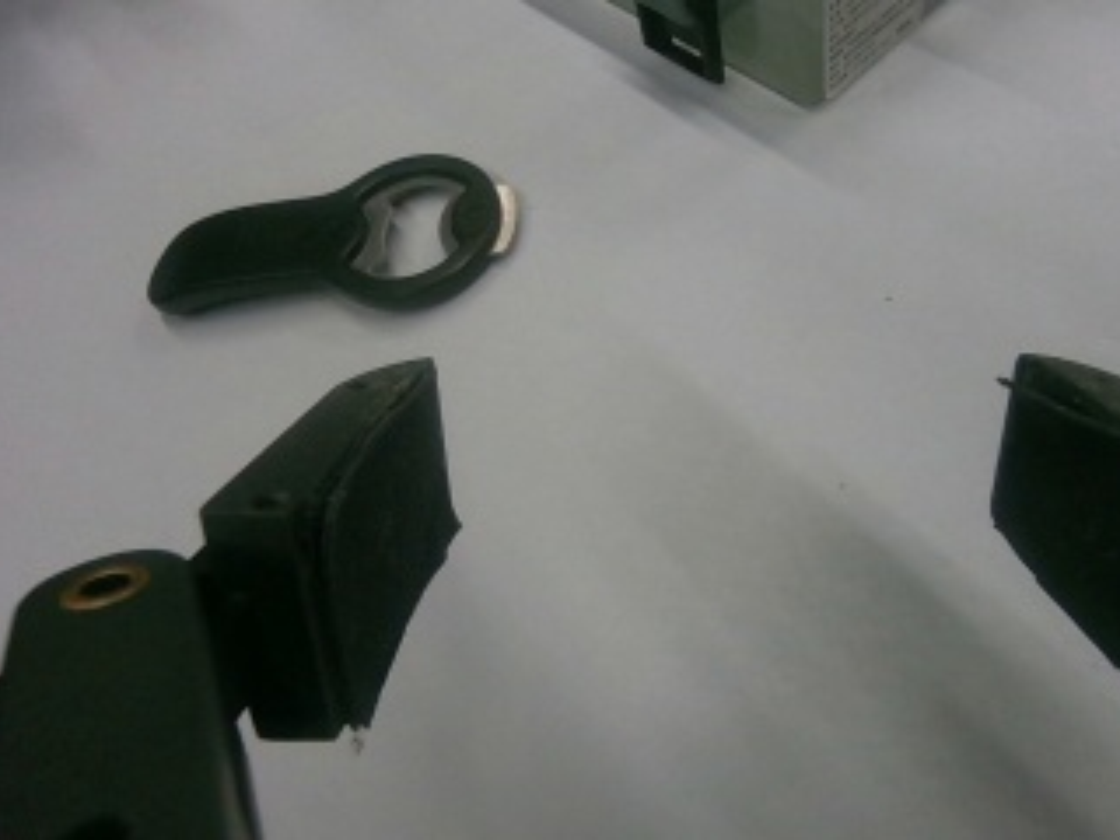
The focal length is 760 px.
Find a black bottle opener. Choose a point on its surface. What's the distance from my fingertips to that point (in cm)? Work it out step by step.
Where the fingertips would meet: pixel (727, 463), depth ~ 11.2 cm
Black bottle opener: pixel (267, 250), depth ~ 18.6 cm
Forward = object depth - fingertip depth = 18.6 - 11.2 = 7.4 cm
Right of the fingertips ~ -10.7 cm
Down from the fingertips ~ -4.8 cm
Total distance = sqrt(forward**2 + right**2 + down**2) = sqrt(7.4**2 + (-10.7)**2 + (-4.8)**2) = 13.9 cm
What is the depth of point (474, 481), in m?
0.156
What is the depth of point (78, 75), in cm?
27.3
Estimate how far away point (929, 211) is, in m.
0.164
